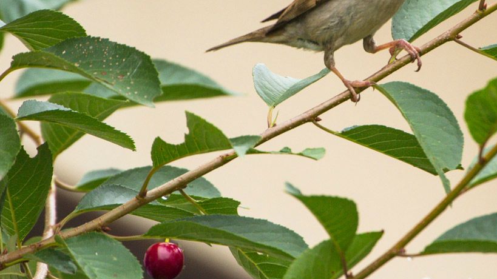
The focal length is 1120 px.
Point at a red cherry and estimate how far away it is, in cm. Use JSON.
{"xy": [163, 261], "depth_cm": 51.5}
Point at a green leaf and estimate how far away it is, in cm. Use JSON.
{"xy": [165, 72], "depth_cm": 55.4}
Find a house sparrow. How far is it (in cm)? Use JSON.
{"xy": [352, 1], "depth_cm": 73.3}
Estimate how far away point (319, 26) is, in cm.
74.3
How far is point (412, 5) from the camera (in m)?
0.551
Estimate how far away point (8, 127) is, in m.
0.455
